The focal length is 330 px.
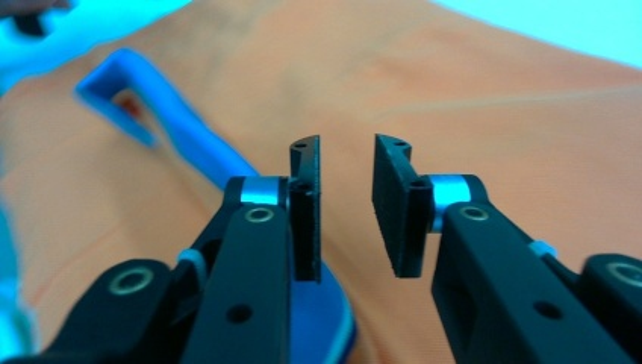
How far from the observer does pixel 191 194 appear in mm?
194

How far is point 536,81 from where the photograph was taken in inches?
7.56

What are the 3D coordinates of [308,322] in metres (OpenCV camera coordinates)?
(-0.005, 0.057, 0.132)

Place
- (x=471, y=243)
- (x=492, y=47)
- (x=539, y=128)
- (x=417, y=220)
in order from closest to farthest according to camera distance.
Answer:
(x=471, y=243) < (x=417, y=220) < (x=539, y=128) < (x=492, y=47)

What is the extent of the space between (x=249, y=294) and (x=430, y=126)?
157mm

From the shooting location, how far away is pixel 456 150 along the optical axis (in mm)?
172

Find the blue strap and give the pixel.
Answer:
[179, 123]

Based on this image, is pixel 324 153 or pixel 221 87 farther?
pixel 221 87

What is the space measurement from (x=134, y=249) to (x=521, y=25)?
0.286m

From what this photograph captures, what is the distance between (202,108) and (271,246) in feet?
0.621

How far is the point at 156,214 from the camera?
19.0 centimetres

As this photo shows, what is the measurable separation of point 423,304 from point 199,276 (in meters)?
0.100

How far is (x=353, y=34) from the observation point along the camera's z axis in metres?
0.249

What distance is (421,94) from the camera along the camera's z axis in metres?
0.201

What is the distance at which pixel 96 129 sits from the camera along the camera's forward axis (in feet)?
0.801

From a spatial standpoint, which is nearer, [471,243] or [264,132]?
[471,243]

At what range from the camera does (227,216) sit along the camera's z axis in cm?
8.0

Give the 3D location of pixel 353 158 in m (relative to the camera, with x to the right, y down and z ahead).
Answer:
(0.018, -0.013, 0.181)
